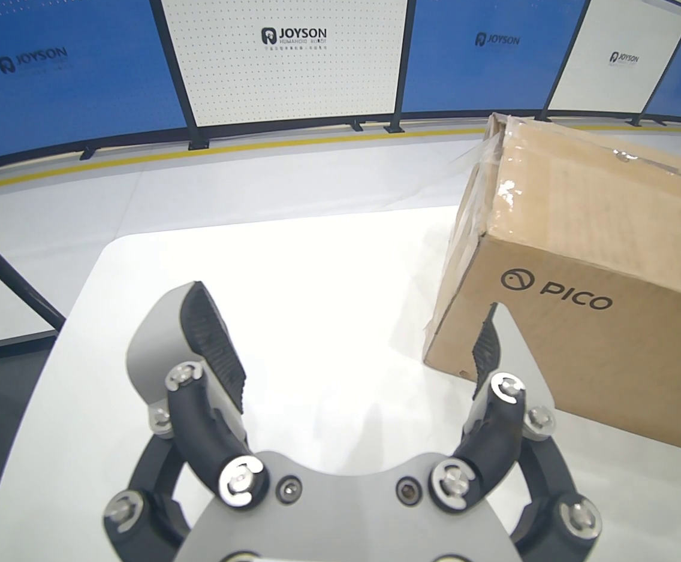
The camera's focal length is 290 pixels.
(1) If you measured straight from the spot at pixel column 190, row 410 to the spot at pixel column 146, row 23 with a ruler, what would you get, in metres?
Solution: roughly 2.279 metres
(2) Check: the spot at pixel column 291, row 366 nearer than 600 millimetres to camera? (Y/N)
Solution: Y
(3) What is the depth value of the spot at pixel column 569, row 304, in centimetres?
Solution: roughly 16.6 centimetres
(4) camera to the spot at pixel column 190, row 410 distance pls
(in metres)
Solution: roughly 0.069 metres
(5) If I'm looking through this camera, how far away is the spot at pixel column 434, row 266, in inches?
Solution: roughly 14.8 inches
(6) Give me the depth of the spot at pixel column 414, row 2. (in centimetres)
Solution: roughly 174.3 centimetres
